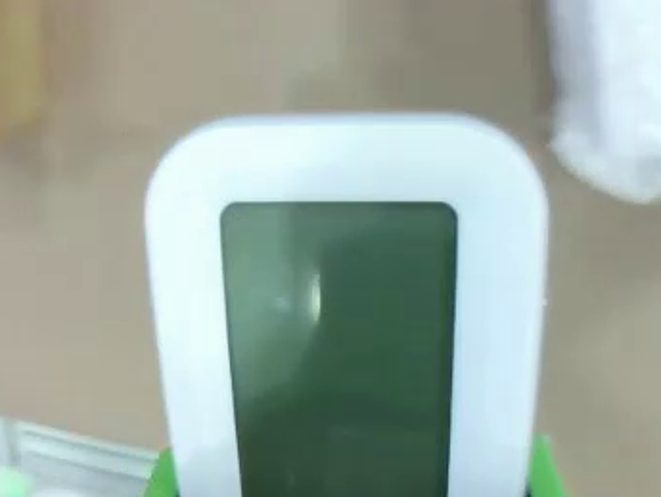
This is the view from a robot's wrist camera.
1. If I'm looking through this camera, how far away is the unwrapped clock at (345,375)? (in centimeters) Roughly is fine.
I'd estimate 11 centimeters.
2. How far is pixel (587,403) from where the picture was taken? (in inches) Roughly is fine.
Around 17 inches.
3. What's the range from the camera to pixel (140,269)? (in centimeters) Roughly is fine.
About 43 centimeters.
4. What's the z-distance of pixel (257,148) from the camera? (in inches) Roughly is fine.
Somewhere near 4 inches.
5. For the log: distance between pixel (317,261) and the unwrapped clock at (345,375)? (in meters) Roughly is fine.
Straight line: 0.02 meters.
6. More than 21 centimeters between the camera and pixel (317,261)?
no
